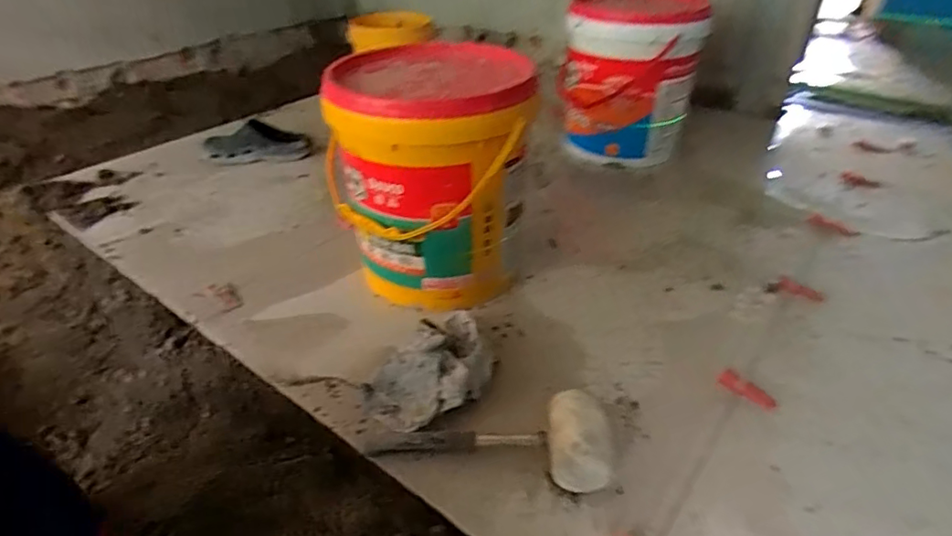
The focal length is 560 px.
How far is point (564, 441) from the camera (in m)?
0.641
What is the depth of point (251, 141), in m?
1.336
